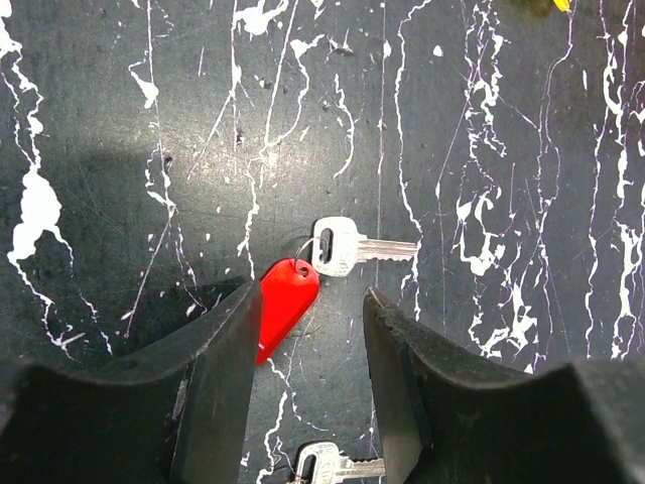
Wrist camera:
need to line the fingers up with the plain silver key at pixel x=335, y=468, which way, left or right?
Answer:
Right.
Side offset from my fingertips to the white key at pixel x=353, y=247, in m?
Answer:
Right 0.018 m.
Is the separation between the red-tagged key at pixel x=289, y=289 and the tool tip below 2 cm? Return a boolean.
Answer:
True
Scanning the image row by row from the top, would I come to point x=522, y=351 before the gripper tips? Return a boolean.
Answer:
False.
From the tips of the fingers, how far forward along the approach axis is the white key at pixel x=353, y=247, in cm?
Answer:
2.7 cm.
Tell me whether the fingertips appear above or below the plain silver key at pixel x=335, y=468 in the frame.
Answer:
Above.
